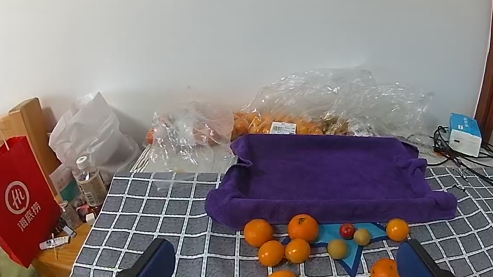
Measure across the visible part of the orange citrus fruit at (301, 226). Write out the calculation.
True size ≈ 4.1 cm
Opposite edges: (288, 224), (318, 230)
Size in pixels = sqrt((318 - 288)^2 + (230 - 224)^2) = 31 px
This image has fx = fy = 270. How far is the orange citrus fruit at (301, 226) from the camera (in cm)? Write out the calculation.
Distance = focal length * true size / size in pixels = 270 * 4.1 / 31 = 35.7 cm
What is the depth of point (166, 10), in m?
0.526
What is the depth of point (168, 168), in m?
0.466
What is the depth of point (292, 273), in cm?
29.4
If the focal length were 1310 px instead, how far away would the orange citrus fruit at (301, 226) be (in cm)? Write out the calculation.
Distance = focal length * true size / size in pixels = 1310 * 4.1 / 31 = 173.3 cm
